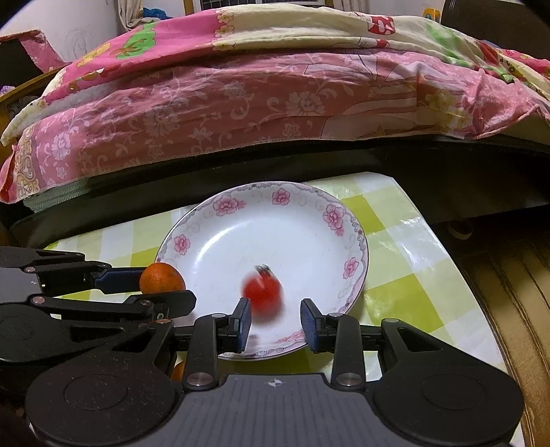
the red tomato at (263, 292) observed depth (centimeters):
18.4
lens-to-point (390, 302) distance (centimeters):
19.2
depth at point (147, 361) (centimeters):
6.0
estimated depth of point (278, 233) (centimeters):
25.1
